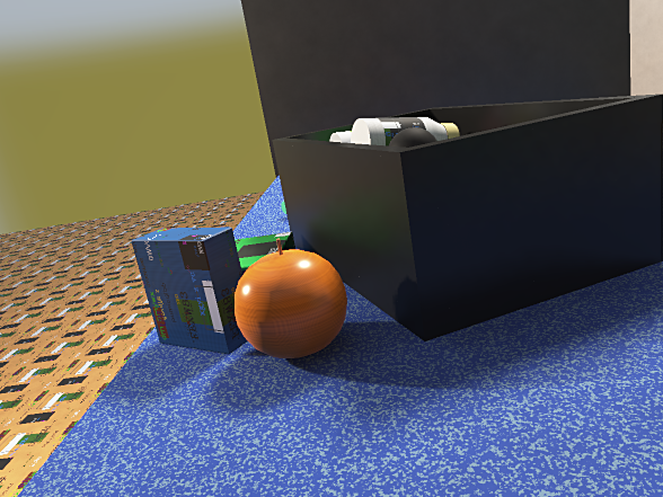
the box located at x=192, y=286 ↔ the surface at x=312, y=303 distance ... 9.7 cm
the box located at x=192, y=286 depth ... 36.6 cm
the surface at x=204, y=236 depth value ... 35.6 cm
depth of the surface at x=73, y=417 ... 162.1 cm
estimated 3D distance, the surface at x=615, y=143 to the surface at x=204, y=236 ... 27.9 cm
the surface at x=192, y=292 z distance from camera ... 36.8 cm
farther one between the surface at x=524, y=423 and the surface at x=521, y=212 ... the surface at x=521, y=212
